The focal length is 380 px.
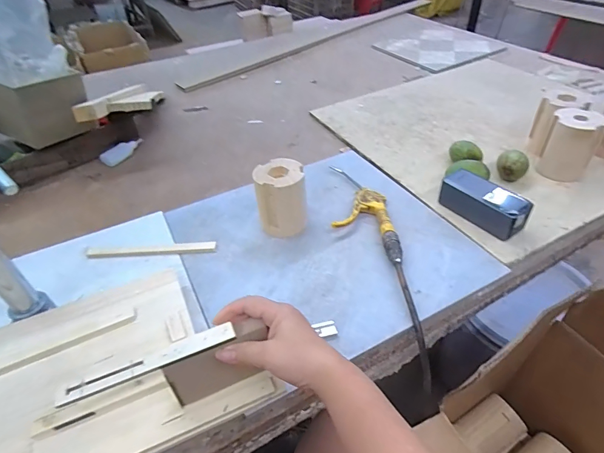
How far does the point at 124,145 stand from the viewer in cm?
81.9

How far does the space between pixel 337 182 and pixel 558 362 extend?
1.543 ft

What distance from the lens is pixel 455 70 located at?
1.057m

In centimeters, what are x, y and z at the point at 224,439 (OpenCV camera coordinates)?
(-8.2, 22.6, 39.8)

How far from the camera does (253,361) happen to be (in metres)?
0.327

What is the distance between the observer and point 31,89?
2.180 ft

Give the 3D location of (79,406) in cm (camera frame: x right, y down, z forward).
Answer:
(-21.9, 17.7, 36.9)

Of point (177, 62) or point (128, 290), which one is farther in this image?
point (177, 62)

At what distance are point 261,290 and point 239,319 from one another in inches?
6.46

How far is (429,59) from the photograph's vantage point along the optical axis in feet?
3.643

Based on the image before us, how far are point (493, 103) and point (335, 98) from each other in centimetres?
39.2

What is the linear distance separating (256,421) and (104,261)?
1.121 feet

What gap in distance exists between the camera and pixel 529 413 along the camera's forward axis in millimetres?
693

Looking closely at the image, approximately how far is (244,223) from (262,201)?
8.2 centimetres

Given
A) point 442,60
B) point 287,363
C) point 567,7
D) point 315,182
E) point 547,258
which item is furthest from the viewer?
point 567,7

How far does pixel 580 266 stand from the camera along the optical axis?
4.526ft

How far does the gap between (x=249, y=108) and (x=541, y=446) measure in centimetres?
91.8

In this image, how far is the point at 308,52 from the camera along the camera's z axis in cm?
122.2

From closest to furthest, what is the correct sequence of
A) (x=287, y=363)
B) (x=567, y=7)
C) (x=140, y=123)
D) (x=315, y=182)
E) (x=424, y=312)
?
(x=287, y=363) < (x=424, y=312) < (x=315, y=182) < (x=140, y=123) < (x=567, y=7)

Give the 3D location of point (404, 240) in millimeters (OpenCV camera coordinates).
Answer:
(158, 21, 579)

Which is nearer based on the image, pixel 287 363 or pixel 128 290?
pixel 287 363

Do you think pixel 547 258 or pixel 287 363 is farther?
pixel 547 258

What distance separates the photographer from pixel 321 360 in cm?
31.4
